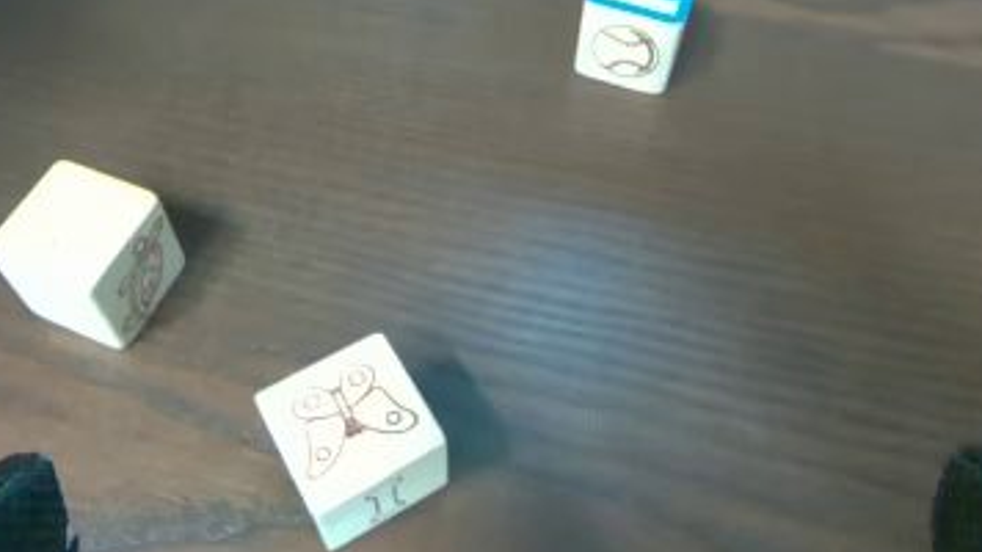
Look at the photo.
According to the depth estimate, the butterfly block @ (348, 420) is 18.3 cm from the camera.
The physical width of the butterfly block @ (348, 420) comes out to 3.0 cm.
